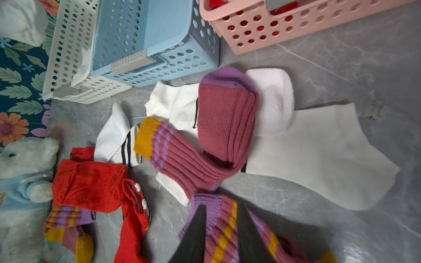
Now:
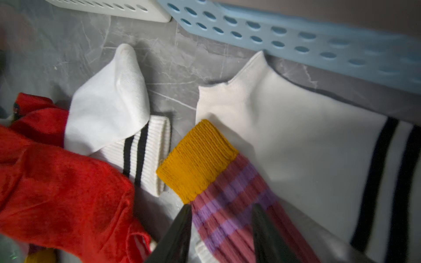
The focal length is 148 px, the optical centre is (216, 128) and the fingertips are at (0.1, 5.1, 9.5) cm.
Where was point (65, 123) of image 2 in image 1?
[94, 151]
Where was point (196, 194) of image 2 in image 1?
[151, 151]
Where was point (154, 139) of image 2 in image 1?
[133, 138]
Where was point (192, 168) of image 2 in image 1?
[145, 137]
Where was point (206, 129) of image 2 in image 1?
[149, 119]
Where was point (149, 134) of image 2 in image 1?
[131, 138]
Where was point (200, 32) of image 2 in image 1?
[141, 84]
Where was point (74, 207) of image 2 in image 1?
[100, 190]
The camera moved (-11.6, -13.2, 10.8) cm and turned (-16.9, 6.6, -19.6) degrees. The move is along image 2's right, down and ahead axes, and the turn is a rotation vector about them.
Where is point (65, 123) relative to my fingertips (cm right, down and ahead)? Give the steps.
In image 1: (94, 151)
Lens distortion: small
Corrected for the turn = (94, 151) rotated by (16.9, -6.6, 19.6) degrees = (63, 55)
Shift in y = 55 - 123 = -68 px
Pixels from centre = 55 - 128 = -73 px
Depth = (focal length * move down - pixels from centre * move ahead) / shift = (148 * (-13.2) - (-73) * 10.8) / (-68) = (-1953.6 - (-788.4)) / (-68) = -1165.2 / (-68) = 17.1 cm
Right of the camera ≈ -17.6 cm
Down from the camera ≈ -0.5 cm
Offset = (right, down, depth) - fingertips = (-17.6, -0.5, 17.1) - (0.1, 5.1, 9.5) = (-17.7, -5.6, 7.6) cm
Would closing now pinch that exact spot? no
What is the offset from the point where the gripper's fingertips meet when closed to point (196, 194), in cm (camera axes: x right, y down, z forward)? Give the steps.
In image 1: (151, 151)
Lens distortion: small
Corrected for the turn = (151, 151) rotated by (16.9, -6.6, 19.6) degrees = (131, 80)
Shift in y = 80 - 194 = -114 px
Pixels from centre = 80 - 128 = -48 px
Depth = (focal length * move down - pixels from centre * move ahead) / shift = (148 * (-13.2) - (-48) * 10.8) / (-114) = (-1953.6 - (-518.4)) / (-114) = -1435.2 / (-114) = 12.6 cm
Right of the camera ≈ -1.7 cm
Down from the camera ≈ 5.3 cm
Offset = (right, down, depth) - fingertips = (-1.7, 5.3, 12.6) - (0.1, 5.1, 9.5) = (-1.8, 0.2, 3.1) cm
Would closing now pinch that exact spot? no
